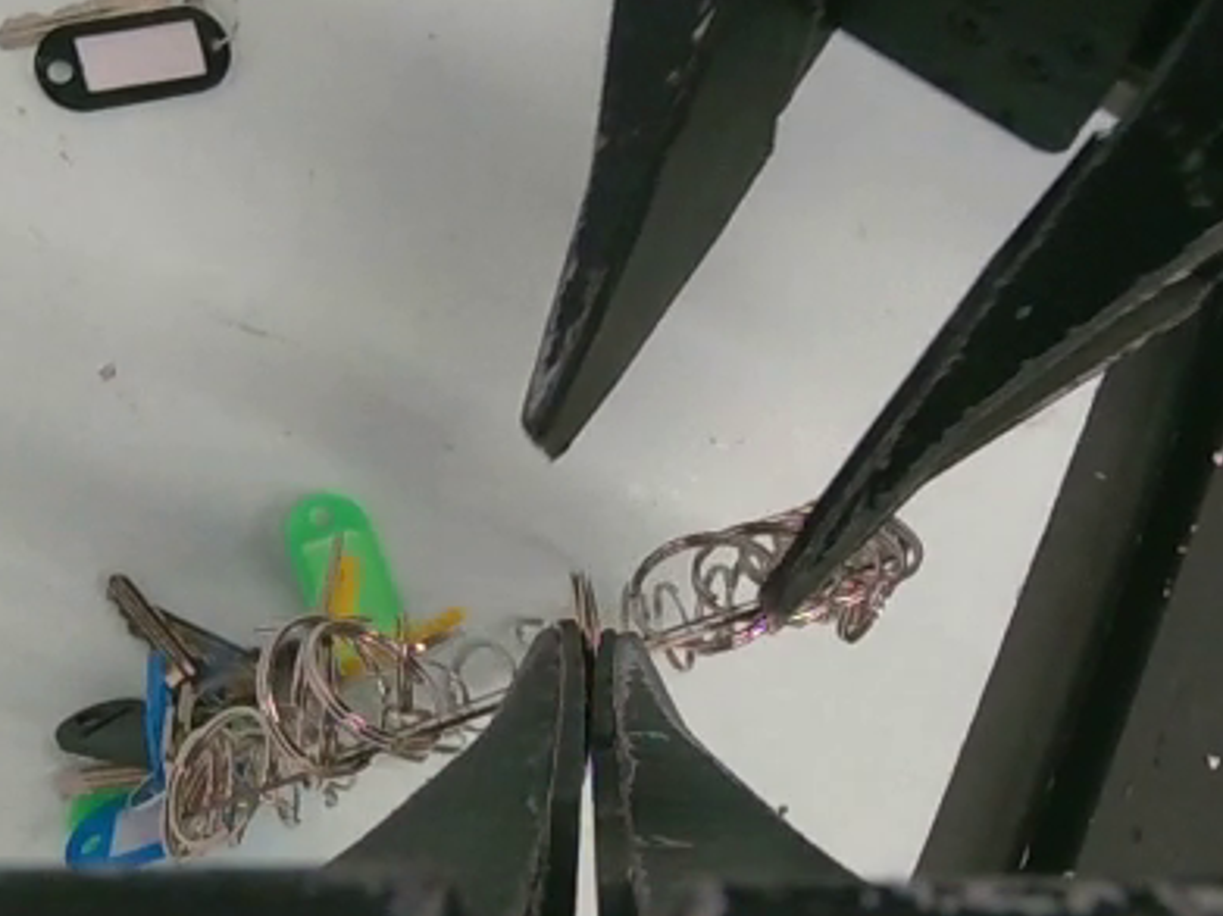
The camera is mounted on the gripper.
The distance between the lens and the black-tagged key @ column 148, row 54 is 31.4 cm.
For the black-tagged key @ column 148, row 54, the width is 2.2 cm.
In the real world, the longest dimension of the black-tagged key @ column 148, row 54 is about 4.9 cm.
